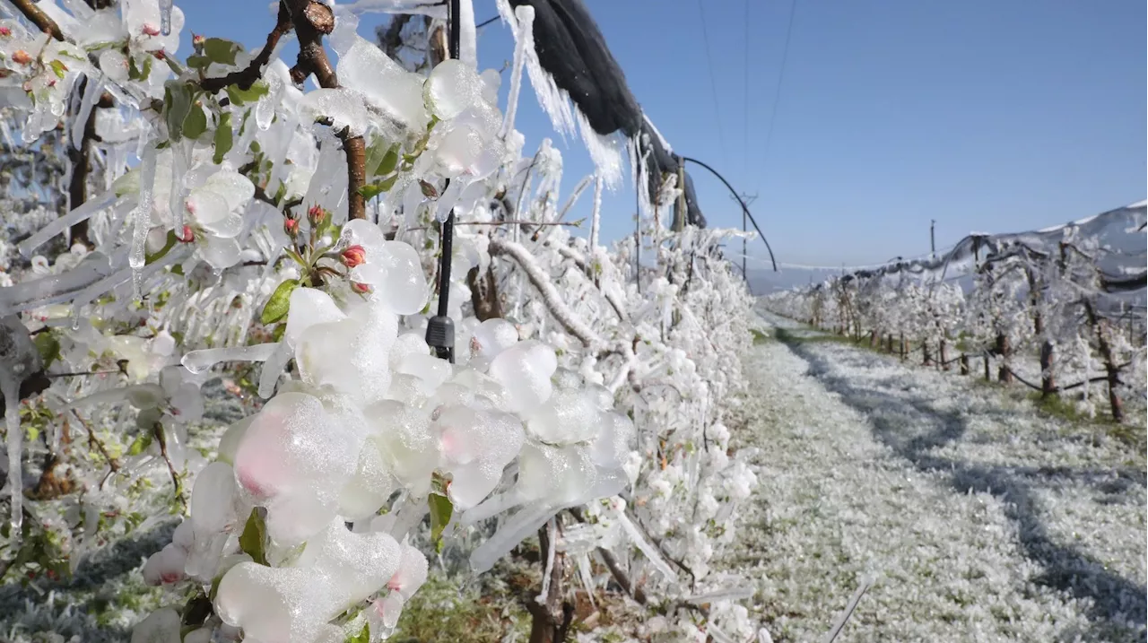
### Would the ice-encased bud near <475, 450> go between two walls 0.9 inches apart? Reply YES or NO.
NO

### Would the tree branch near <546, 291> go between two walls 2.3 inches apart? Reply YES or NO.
YES

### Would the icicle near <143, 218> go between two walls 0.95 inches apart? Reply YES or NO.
YES

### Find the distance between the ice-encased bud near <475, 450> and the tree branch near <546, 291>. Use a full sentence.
The tree branch near <546, 291> lies at a distance from the ice-encased bud near <475, 450> of about 25.2 inches.

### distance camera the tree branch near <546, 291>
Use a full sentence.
The estimated depth of the tree branch near <546, 291> from the camera is 42.1 inches.

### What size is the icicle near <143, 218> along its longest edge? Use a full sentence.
From one end to the other, the icicle near <143, 218> is roughly 4.1 inches.

